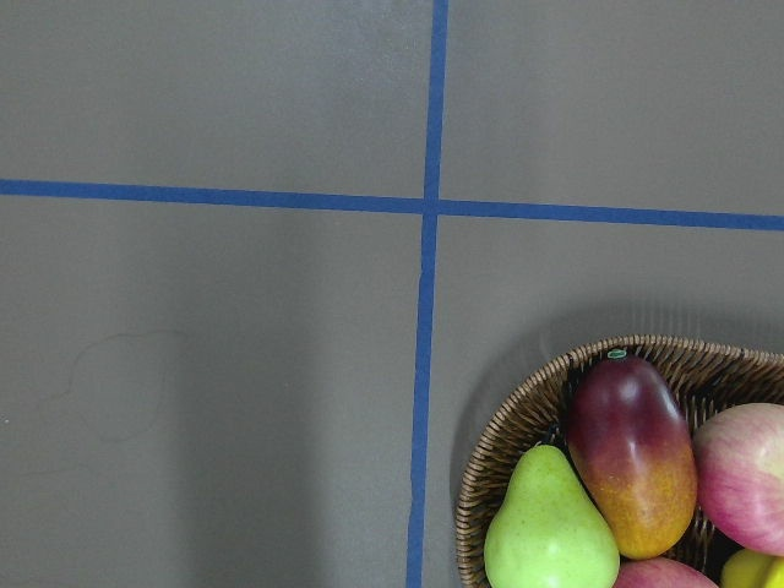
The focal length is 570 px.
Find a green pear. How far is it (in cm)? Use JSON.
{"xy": [550, 533], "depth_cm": 30.6}
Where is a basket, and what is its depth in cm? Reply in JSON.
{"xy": [515, 406], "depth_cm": 33.5}
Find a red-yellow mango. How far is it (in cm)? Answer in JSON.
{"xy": [631, 455], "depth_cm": 30.8}
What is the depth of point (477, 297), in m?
0.376
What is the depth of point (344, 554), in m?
0.371
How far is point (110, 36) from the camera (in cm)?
37.3
